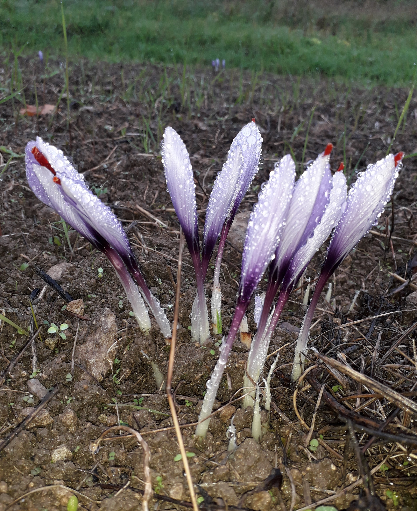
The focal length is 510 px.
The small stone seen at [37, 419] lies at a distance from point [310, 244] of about 119 mm.
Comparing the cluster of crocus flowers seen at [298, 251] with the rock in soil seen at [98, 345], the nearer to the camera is the cluster of crocus flowers.
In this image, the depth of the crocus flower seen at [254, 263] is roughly 161 mm.
